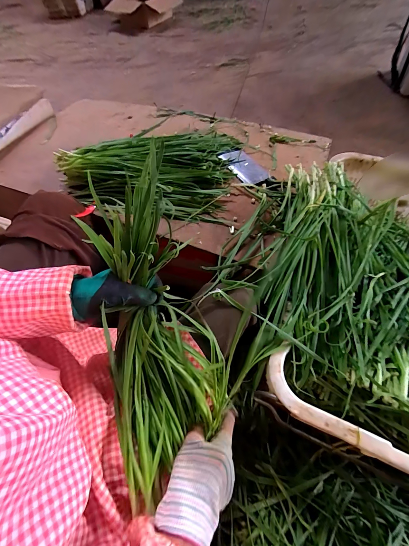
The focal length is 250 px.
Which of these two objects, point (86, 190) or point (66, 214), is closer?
point (66, 214)

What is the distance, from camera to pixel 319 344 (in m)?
0.45

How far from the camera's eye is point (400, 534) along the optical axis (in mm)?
444

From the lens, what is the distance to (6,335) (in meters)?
0.31

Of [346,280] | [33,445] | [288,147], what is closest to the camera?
[33,445]

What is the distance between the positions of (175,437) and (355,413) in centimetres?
33.4

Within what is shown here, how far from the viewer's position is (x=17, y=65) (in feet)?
6.21

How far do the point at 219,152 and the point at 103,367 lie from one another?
575 mm

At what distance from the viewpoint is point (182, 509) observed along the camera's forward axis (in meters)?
0.26

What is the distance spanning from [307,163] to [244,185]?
206 mm

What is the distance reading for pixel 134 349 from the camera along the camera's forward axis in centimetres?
32.3

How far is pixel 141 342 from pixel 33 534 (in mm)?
179

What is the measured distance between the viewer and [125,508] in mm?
308

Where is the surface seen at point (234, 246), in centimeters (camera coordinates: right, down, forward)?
(6.3, -5.5, 50.9)

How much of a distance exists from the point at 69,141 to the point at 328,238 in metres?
0.79

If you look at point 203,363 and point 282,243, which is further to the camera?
point 282,243

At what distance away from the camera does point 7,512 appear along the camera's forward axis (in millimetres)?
177

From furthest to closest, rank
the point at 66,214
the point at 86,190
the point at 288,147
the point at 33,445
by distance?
the point at 288,147 > the point at 86,190 > the point at 66,214 > the point at 33,445

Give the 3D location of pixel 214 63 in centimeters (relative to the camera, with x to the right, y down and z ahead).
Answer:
(7.5, -165.6, 194.8)

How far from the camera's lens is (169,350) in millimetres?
339

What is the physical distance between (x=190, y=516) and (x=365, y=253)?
49.8 centimetres

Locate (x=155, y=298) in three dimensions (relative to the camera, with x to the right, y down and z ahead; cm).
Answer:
(-6.7, 3.5, 33.9)

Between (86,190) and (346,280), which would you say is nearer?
(346,280)
